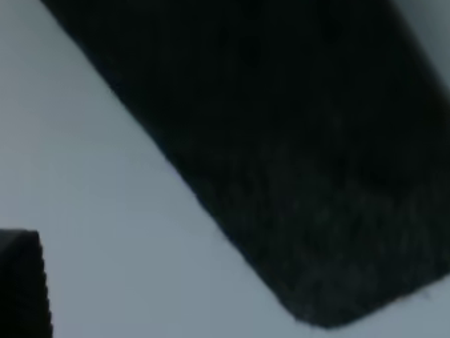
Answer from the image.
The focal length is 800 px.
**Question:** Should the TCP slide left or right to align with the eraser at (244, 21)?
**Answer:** That's left.

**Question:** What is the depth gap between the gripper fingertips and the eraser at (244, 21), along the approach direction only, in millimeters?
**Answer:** 27 millimeters along the approach axis.

